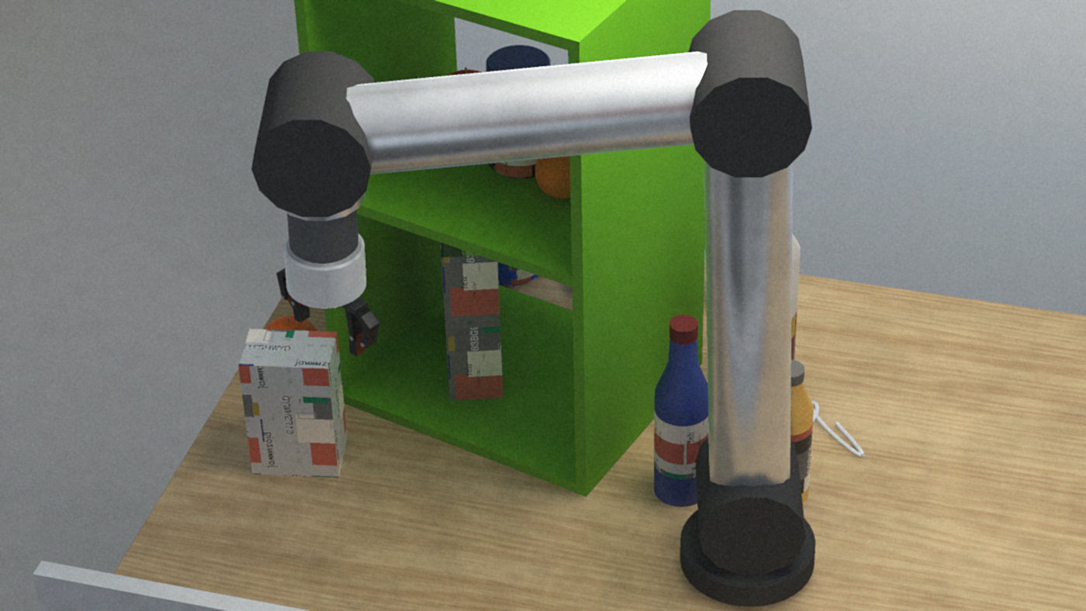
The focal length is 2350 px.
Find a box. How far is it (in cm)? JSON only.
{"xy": [293, 402], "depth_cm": 256.5}
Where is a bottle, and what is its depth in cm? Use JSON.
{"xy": [679, 416], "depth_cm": 249.8}
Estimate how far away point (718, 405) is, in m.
2.34
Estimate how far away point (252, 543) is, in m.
2.54
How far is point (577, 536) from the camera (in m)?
2.54
